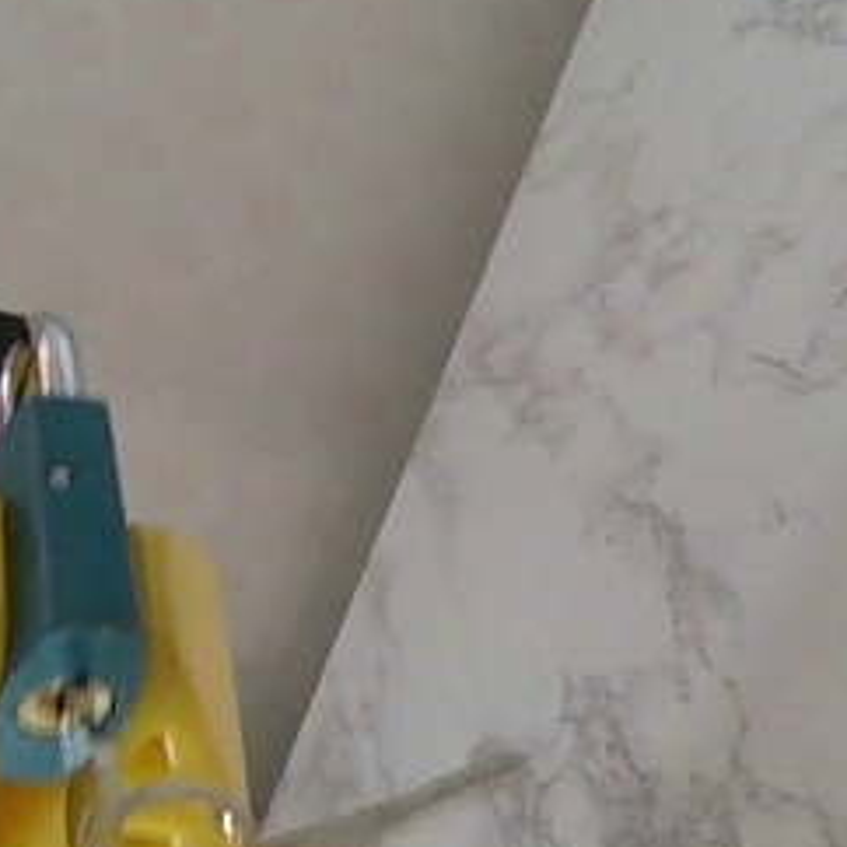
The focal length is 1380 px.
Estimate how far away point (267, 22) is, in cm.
63.3
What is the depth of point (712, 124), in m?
0.463
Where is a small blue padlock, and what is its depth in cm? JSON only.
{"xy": [71, 691], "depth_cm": 11.1}
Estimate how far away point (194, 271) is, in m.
0.639
